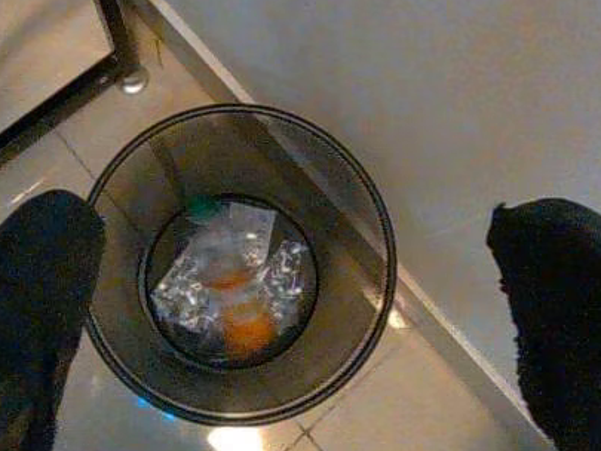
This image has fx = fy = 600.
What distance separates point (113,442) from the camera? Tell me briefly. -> Roughly 69.6cm.
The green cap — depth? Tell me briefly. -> The depth is 72.8cm.
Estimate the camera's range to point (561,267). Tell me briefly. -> Estimated at 8.5cm.
